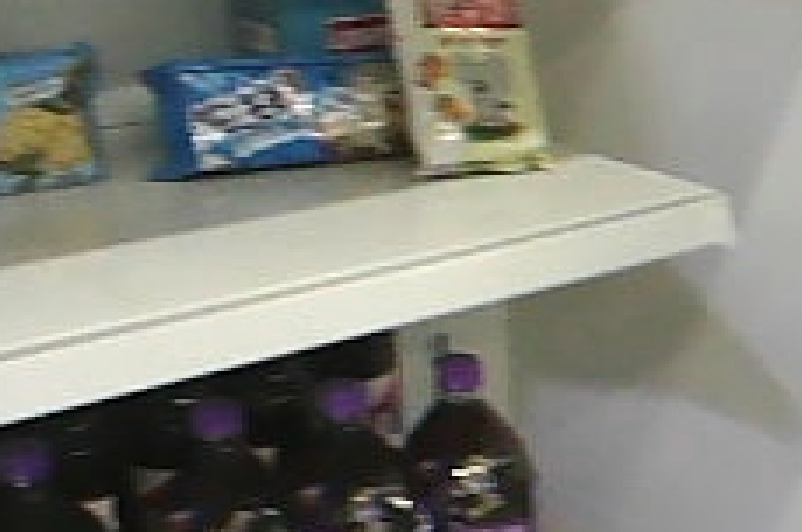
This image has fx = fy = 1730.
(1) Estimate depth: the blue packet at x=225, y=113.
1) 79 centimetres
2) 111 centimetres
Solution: 2
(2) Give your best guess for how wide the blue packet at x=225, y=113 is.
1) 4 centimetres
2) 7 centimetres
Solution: 2
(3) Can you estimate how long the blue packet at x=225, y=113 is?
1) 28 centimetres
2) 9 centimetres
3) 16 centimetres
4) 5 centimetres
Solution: 3
